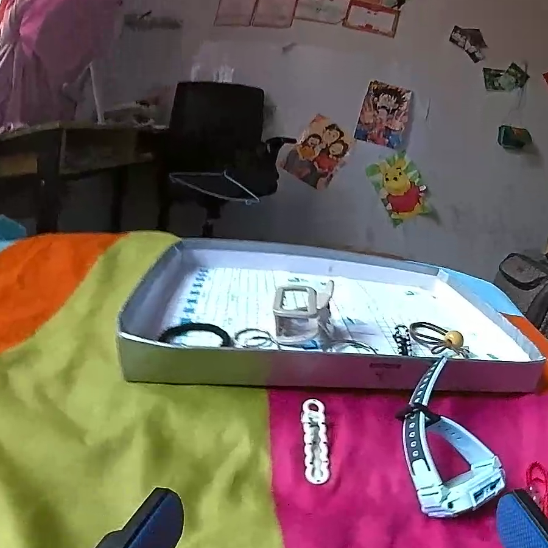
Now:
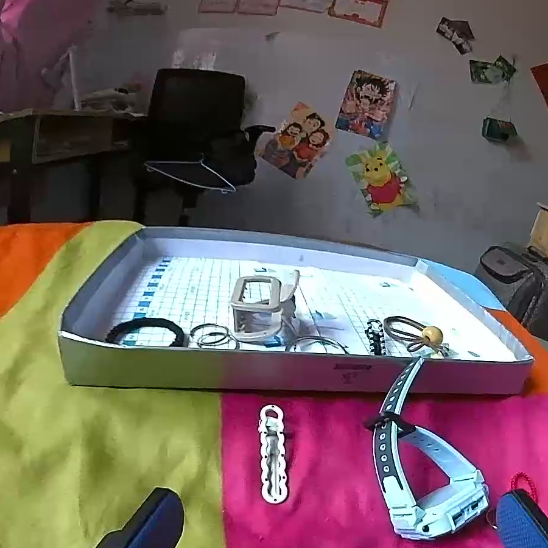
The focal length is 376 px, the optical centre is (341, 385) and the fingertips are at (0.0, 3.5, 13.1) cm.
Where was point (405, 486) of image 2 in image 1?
[432, 468]
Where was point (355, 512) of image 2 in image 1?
[388, 493]
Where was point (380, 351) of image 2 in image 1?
[407, 353]
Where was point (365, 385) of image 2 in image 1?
[395, 383]
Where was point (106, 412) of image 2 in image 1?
[163, 405]
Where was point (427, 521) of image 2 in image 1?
[451, 498]
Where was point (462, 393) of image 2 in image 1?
[482, 390]
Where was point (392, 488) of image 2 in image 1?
[420, 470]
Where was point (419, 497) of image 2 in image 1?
[444, 479]
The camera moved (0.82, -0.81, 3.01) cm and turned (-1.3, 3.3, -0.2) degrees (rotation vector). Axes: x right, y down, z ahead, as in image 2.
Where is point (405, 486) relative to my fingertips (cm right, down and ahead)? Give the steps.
Match in image 1: (432, 468)
Lens distortion: small
Without the rotation = (432, 468) rotated by (1.3, -3.3, 0.2) degrees = (409, 458)
Shift in y = 458 - 486 = -28 px
Pixels from centre = 458 - 385 = 73 px
Depth = (focal length · move down - pixels from centre · move ahead) / shift = (376 · (-0.81) - 73 · 3.01) / (-28) = (-304.56 - 219.73) / (-28) = -524.29 / (-28) = 18.7 cm
Right of the camera ≈ 3.3 cm
Down from the camera ≈ 5.2 cm
From the fingertips = (right, down, depth) - fingertips = (3.3, 5.2, 18.7) - (0.0, 3.5, 13.1) = (3.3, 1.7, 5.6) cm
Between the fingers? no
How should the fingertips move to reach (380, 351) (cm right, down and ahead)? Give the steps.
Match in image 1: (407, 353)
Lens distortion: small
Without the rotation = (407, 353) rotated by (1.3, -3.3, 0.2) degrees = (385, 345)
Shift in y = 345 - 351 = -6 px, too small to triangulate
Estimated depth ≈ 29.5 cm
Right of the camera = (x - centre x) · depth / focal length = (380 - 341) · 29.5 / 376 = 3.1 cm
Down from the camera = (y - centre y) · depth / focal length = (351 - 385) · 29.5 / 376 = -2.7 cm
From the fingertips = (right, down, depth) - fingertips = (3.1, -2.7, 29.5) - (0.0, 3.5, 13.1) = (3.1, -6.2, 16.4) cm
Between the fingers? no
